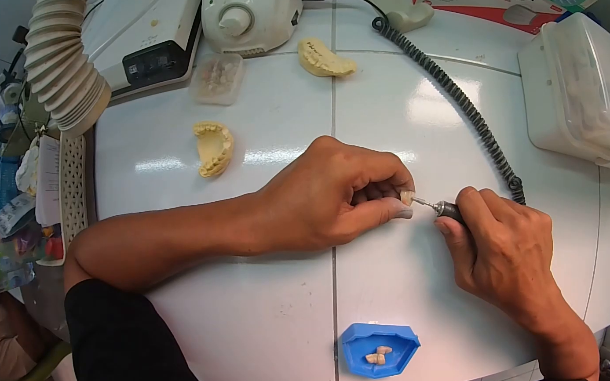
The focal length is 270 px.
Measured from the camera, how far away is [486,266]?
18.2 cm

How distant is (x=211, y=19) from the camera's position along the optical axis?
225 millimetres

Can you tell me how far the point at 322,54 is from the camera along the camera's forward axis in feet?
0.836

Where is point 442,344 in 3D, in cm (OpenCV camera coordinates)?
(15.1, 17.6, 24.2)

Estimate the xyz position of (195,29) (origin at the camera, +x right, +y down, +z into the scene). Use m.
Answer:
(-0.133, -0.184, 0.252)

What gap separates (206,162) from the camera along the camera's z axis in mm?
252

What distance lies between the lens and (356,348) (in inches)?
9.86

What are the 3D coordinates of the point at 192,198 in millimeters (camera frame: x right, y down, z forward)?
(-123, 7, 277)

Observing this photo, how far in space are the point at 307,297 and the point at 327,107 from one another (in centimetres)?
19.3

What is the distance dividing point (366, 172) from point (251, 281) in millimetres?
163

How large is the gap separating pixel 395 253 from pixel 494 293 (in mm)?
106

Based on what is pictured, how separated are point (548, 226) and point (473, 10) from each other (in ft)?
0.902

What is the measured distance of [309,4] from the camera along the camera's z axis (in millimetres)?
270

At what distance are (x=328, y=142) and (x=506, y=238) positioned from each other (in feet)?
0.528

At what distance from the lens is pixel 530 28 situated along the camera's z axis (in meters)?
0.223

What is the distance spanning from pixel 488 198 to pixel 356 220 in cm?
12.7

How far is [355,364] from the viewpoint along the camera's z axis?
0.815 ft

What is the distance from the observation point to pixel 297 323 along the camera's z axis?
26.1cm
